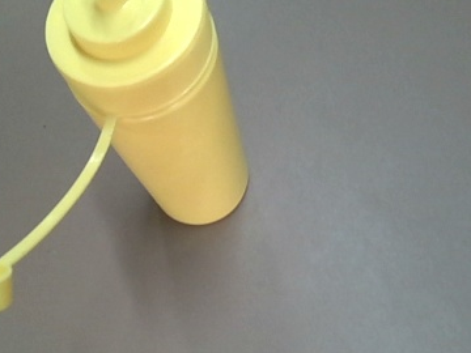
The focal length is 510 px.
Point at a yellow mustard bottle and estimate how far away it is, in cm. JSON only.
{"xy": [132, 39], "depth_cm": 17.0}
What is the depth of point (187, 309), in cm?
31.1
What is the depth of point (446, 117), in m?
0.316
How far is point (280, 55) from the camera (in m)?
0.353
